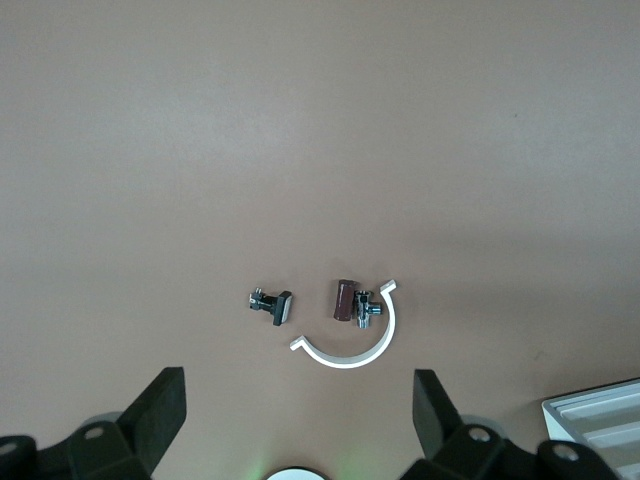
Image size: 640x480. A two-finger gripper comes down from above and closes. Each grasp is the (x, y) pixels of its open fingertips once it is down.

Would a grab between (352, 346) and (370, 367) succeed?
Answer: Yes

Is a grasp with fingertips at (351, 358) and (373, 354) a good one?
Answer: No

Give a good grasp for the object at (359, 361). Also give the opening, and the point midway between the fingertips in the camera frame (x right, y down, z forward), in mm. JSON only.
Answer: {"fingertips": [[364, 342], [385, 354]], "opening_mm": 41, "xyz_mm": [85, 170, 633]}

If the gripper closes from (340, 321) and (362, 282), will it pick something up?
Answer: Yes

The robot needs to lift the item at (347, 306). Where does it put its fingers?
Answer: [[347, 323], [365, 283]]

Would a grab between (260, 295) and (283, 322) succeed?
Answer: No

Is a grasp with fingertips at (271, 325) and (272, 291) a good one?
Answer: Yes

